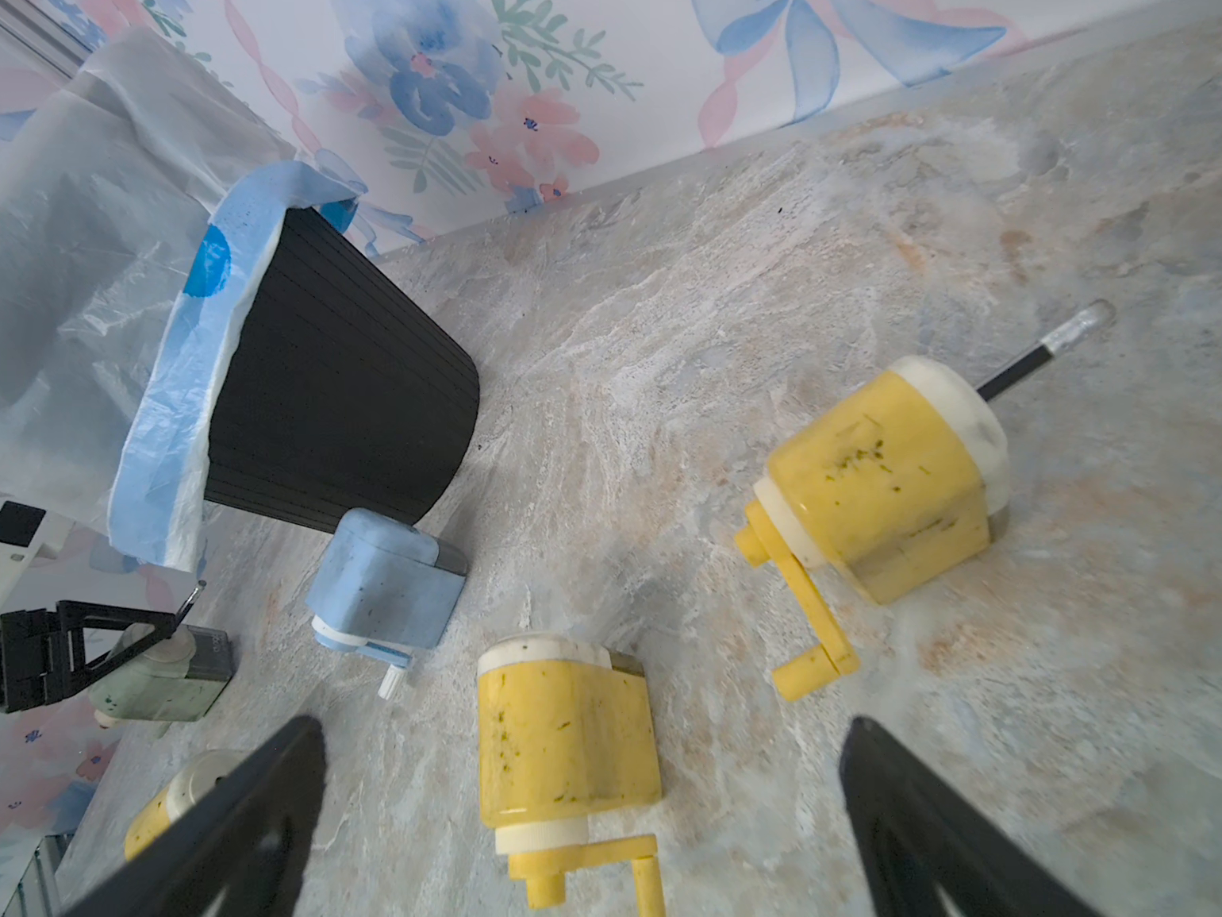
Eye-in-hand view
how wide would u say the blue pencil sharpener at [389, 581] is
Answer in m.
0.085 m
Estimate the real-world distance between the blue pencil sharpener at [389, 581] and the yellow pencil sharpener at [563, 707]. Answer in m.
0.160 m
